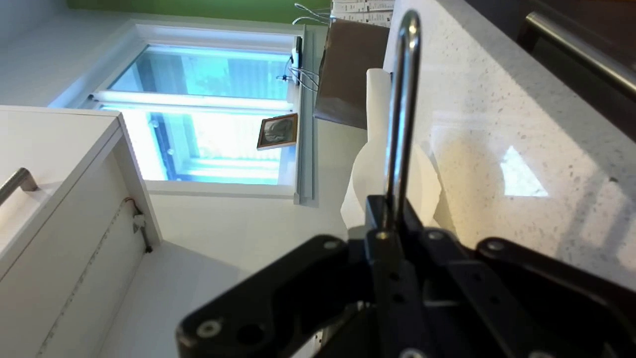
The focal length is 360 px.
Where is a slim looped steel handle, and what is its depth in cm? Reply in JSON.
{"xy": [407, 58], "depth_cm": 13.6}
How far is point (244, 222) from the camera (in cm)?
98.9
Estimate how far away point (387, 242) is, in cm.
12.3
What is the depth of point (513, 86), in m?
0.255
